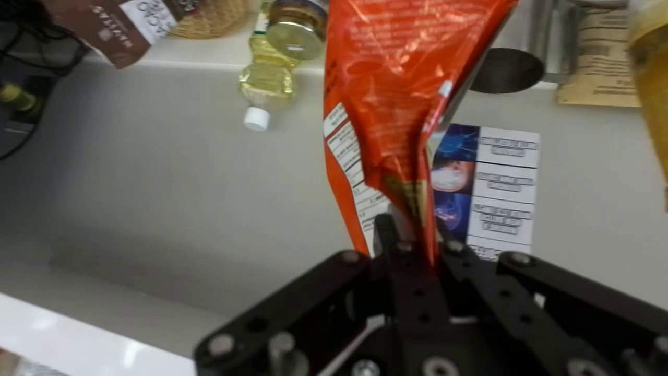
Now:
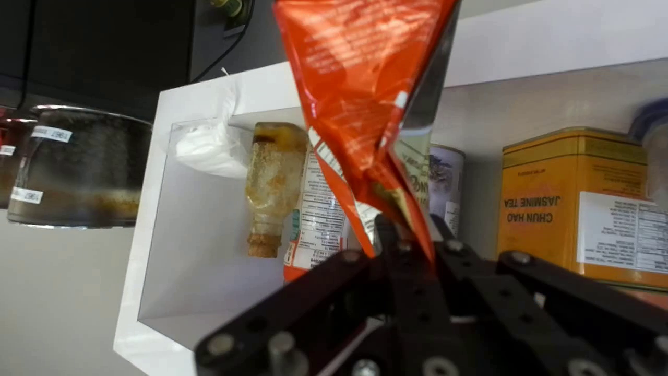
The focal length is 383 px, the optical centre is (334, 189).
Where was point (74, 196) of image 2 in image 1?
out of view
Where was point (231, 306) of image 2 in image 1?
out of view
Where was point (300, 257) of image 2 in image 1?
out of view
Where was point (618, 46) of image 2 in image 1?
out of view
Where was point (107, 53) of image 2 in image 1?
out of view
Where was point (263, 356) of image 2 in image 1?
on the gripper
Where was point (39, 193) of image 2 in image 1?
out of view
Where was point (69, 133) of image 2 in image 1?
out of view
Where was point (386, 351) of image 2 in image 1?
on the gripper
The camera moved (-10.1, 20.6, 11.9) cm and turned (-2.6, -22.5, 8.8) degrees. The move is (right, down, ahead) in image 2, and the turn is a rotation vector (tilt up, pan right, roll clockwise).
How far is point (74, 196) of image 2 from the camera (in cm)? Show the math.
Match in image 1: out of view, so can't triangulate
Depth by eye ≈ 39.6 cm
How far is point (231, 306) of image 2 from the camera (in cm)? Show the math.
Match in image 1: out of view, so can't triangulate
Depth by eye ≈ 45.8 cm
